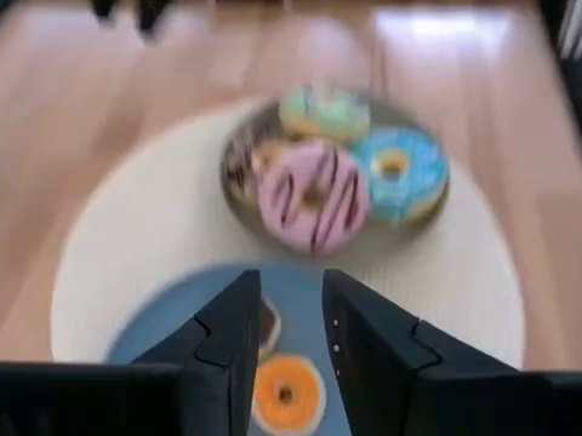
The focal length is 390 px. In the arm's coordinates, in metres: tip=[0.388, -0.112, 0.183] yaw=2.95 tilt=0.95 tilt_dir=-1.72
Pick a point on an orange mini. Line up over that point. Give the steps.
Orange mini: at (287, 394)
Spot straight below the gripper: (277, 401)
Error right in the picture ≈ 0.006 m
Error up in the picture ≈ 0.004 m
Picture right, in the arm's axes = (cos(yaw), sin(yaw)) = (cos(2.95), sin(2.95)) = (-0.982, 0.190)
Picture up, in the arm's axes = (-sin(yaw), cos(yaw)) = (-0.190, -0.982)
Move = error right * picture right + error up * picture up = 0.006 * (-0.982, 0.190) + 0.004 * (-0.190, -0.982) = (-0.007, -0.003) m
Target = tip + move = (0.388, -0.112) + (-0.007, -0.003) = (0.381, -0.115) m
Length of the move = sqrt((-0.007)^2 + (-0.003)^2) = 0.008 m
Lined up before moving (within 0.02 m)? 0.008 < 0.02, so yes
